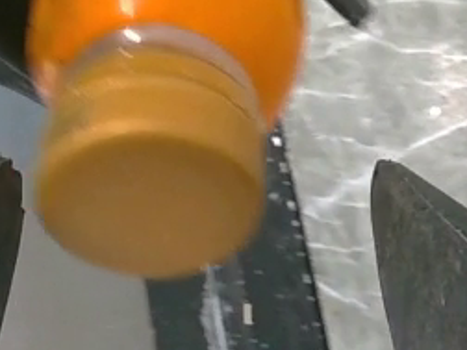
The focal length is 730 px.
Sliding a ruler held flat across the picture from its bottom edge upward, which of the cap near 152,162 or the stubby orange bottle near 164,34 does the ruler reach first? Format: JSON
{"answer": "the cap"}
If the camera had to dodge the cap near 152,162, which way should it dodge, right or left? Format: JSON
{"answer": "right"}
